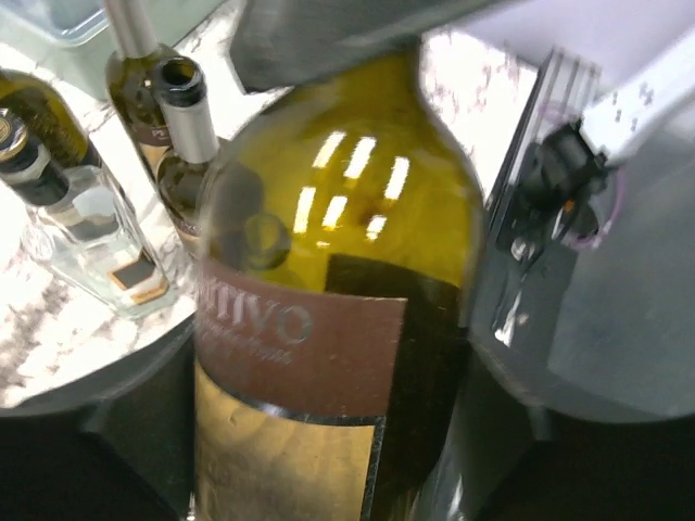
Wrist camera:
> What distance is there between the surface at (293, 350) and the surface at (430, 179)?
4.2 centimeters
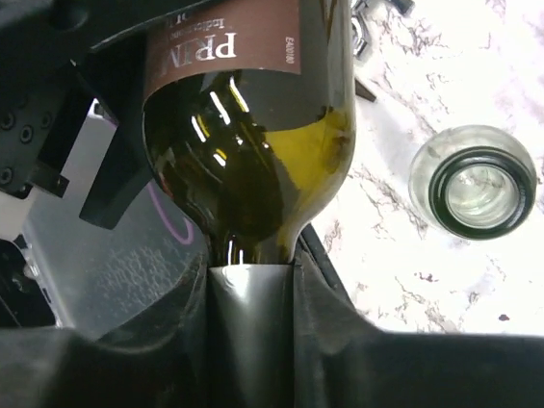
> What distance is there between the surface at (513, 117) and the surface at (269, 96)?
35.2 centimeters
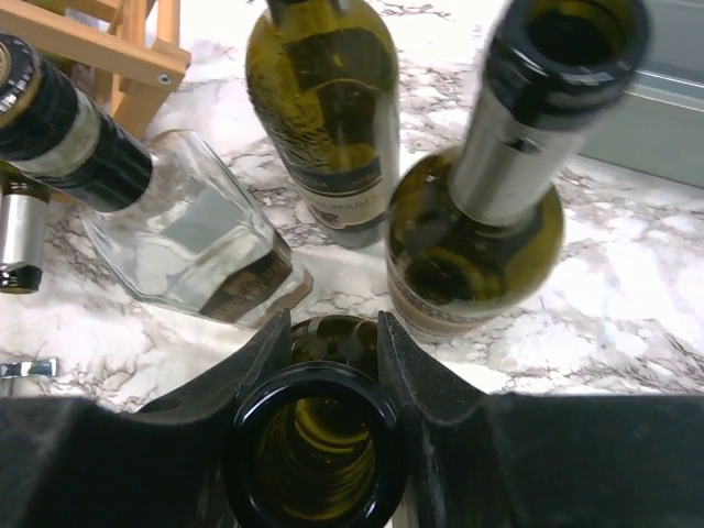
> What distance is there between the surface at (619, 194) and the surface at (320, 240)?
26.0 centimeters
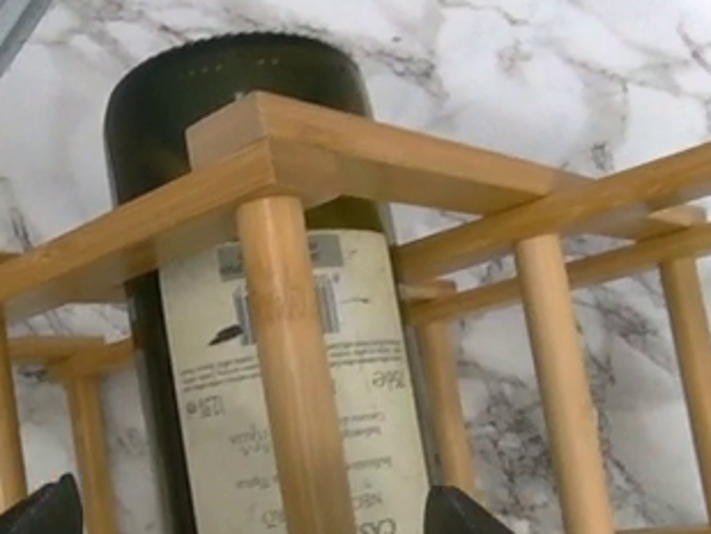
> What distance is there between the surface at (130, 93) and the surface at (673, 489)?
29.9 centimeters
